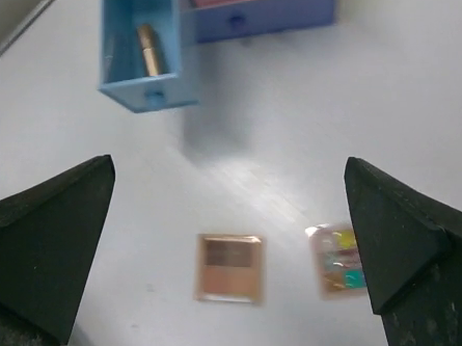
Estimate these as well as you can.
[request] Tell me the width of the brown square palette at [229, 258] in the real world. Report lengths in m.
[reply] 0.067 m
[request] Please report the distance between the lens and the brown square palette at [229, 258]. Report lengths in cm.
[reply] 42.8 cm
